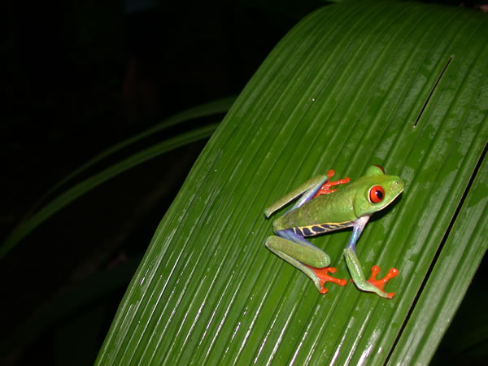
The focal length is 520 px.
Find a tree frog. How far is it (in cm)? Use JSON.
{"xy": [328, 219], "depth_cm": 19.5}
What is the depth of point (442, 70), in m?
0.183
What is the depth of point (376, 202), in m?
0.184
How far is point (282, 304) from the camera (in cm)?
17.7
